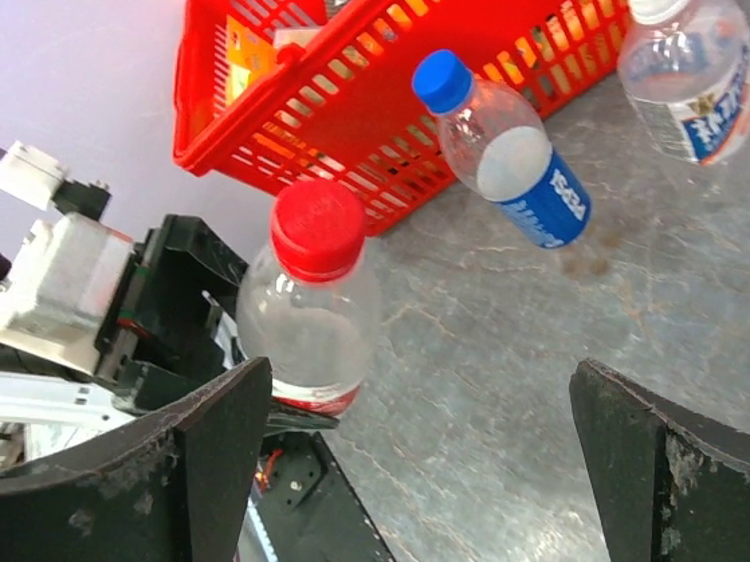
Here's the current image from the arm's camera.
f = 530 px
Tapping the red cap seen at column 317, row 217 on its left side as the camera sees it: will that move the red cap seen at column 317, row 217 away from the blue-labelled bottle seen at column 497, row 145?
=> No
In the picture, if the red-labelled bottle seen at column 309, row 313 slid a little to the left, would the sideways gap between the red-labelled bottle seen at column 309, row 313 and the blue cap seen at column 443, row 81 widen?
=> Yes
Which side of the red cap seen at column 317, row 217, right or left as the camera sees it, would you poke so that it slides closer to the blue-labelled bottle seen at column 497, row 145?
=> Left
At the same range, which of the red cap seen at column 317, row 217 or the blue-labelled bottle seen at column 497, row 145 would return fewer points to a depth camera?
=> The red cap
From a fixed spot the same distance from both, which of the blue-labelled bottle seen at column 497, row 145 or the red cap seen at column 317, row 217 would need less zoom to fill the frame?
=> The blue-labelled bottle
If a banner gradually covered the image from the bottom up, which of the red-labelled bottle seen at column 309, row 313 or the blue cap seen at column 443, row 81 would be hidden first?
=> The red-labelled bottle
